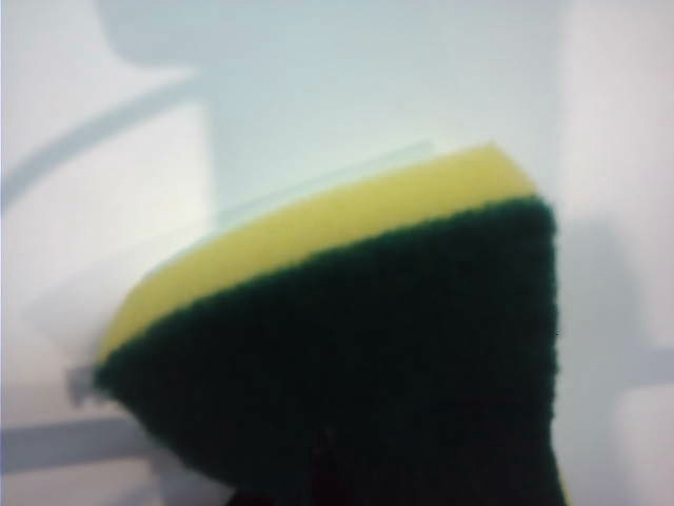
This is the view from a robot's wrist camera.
How far is the surface at 34,482 from where the picture was taken?
Answer: 10.3 cm.
Guess how far the surface at 25,389 is from the lens.
Answer: 9.7 cm.
What's the range from the camera to the surface at 448,209?
Answer: 8.4 cm.
